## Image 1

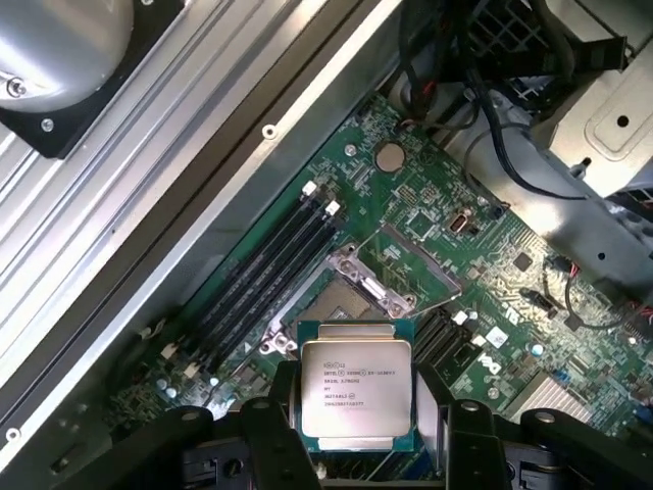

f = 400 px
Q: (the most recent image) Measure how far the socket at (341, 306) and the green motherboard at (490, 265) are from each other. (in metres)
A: roughly 0.112 m
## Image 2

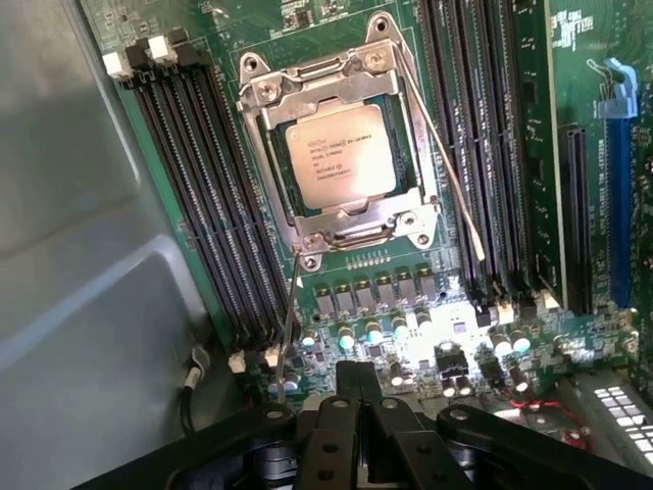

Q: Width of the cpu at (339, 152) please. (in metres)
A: Looks like 0.043 m.
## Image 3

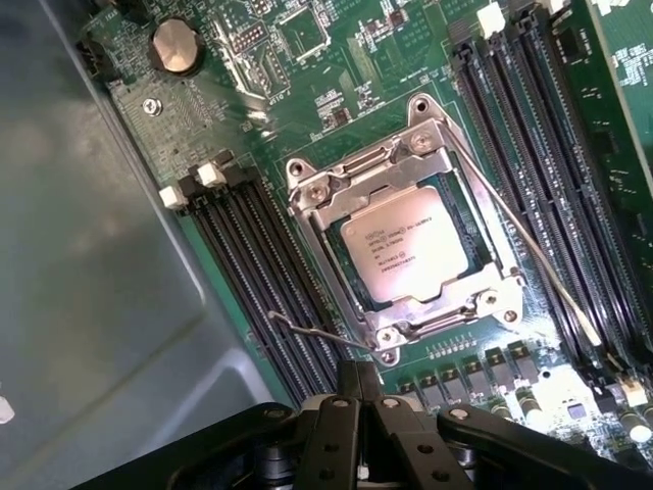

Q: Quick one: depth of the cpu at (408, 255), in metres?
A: It's 0.165 m away.
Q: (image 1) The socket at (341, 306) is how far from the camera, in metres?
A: Its depth is about 0.285 m.
